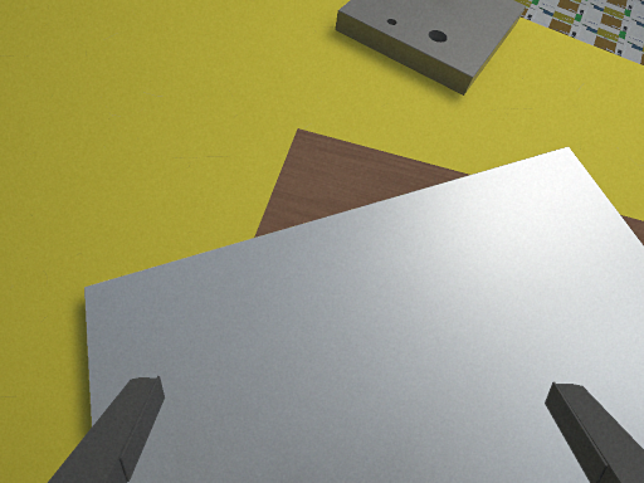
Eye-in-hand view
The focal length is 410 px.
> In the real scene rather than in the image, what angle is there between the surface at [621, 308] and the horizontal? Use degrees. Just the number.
8
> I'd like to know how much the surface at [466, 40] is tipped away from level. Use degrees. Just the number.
0
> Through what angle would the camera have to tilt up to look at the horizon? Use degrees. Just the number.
60
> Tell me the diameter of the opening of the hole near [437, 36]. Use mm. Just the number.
15
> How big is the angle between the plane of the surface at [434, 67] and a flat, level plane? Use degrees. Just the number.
89
